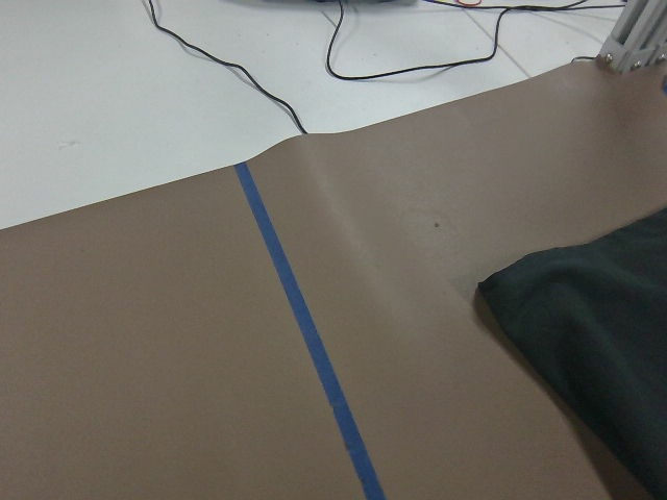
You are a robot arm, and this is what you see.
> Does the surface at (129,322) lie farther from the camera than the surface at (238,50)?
no
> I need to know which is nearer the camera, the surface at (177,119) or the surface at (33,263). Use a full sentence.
Between the surface at (177,119) and the surface at (33,263), the one that comes first in depth is the surface at (33,263).
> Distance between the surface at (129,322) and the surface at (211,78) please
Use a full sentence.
The real-world distance between the surface at (129,322) and the surface at (211,78) is approximately 39.6 cm.
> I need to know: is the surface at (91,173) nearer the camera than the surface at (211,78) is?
yes
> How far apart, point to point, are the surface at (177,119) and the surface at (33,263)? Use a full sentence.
As the crow flies, the surface at (177,119) to the surface at (33,263) is 28.3 cm.
